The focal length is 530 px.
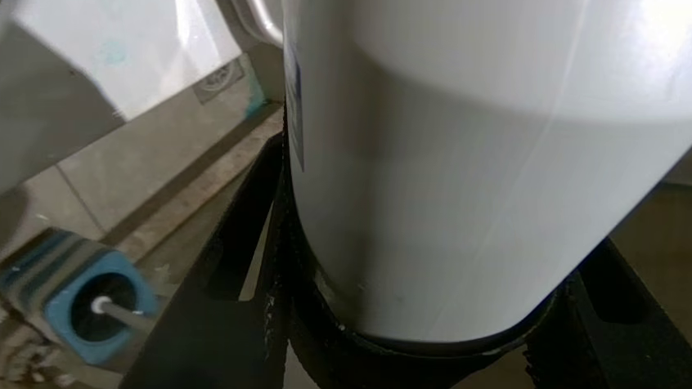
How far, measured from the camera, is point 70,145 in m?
0.31

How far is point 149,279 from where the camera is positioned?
0.74 meters

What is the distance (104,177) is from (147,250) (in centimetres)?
12.2

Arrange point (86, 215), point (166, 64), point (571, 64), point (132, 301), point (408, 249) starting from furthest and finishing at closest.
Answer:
1. point (86, 215)
2. point (132, 301)
3. point (166, 64)
4. point (408, 249)
5. point (571, 64)

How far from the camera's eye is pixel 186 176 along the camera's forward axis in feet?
2.81

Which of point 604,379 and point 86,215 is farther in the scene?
point 86,215

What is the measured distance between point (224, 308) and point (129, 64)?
11.37 inches

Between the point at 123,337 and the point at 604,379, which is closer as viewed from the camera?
the point at 604,379

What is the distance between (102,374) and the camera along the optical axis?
608 millimetres

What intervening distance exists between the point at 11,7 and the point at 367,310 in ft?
0.98

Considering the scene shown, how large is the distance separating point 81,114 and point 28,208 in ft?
1.52

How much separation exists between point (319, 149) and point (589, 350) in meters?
0.05

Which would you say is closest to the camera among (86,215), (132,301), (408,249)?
(408,249)

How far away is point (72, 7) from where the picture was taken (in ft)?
0.97

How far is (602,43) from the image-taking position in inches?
1.85

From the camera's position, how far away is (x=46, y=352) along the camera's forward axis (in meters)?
0.67

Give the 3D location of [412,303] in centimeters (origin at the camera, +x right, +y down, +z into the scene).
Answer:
(1.0, 1.6, 7.7)

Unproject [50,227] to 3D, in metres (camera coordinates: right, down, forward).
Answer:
(-0.396, 0.044, 0.714)

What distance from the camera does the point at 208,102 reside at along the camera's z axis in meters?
0.89

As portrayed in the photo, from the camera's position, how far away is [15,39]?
281mm

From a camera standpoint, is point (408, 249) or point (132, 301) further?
point (132, 301)

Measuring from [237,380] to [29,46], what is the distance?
28.6 cm

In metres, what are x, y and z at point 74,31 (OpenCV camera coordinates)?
(-0.155, -0.093, 0.300)
